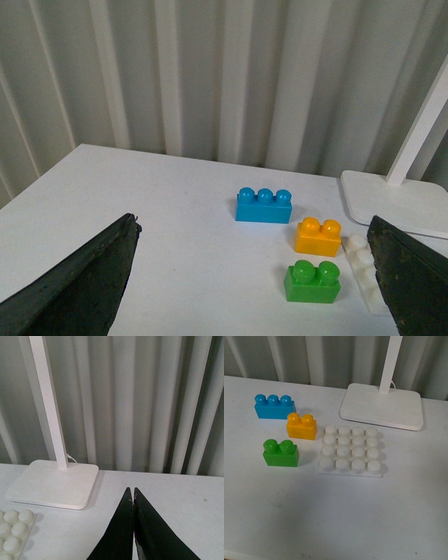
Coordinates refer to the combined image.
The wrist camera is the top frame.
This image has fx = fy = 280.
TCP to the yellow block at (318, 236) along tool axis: 25 cm.
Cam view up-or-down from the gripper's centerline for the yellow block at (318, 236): Down.
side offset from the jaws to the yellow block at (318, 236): Right: 14 cm.
